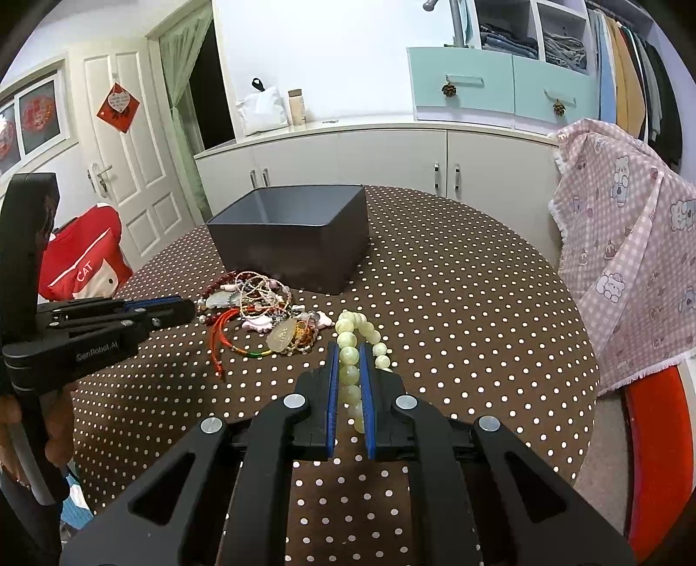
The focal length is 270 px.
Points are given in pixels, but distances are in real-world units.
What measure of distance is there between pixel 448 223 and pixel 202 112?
2.41 metres

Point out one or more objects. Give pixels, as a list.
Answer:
- pale green beaded bracelet (353, 348)

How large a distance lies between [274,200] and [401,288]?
0.18 m

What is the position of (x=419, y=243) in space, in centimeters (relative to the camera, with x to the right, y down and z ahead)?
(7.8, -4.4, 28.0)

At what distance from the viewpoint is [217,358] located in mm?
191

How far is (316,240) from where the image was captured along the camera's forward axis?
0.660ft

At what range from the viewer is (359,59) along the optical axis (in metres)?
0.95

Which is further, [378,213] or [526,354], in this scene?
[378,213]

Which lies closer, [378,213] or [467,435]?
[467,435]

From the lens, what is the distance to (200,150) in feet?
6.59

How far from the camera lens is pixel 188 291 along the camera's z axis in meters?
0.27

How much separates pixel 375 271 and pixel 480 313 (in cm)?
10.4

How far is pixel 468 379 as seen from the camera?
0.15 meters

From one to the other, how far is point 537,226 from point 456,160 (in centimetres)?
38.3

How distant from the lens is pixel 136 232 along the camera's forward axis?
142.7 cm

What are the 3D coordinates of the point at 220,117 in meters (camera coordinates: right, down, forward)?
(-1.016, -1.352, 1.695)

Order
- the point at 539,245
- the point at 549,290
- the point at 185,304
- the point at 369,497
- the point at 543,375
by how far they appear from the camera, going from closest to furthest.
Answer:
the point at 369,497 → the point at 543,375 → the point at 185,304 → the point at 549,290 → the point at 539,245

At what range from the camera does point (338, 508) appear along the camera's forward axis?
103mm
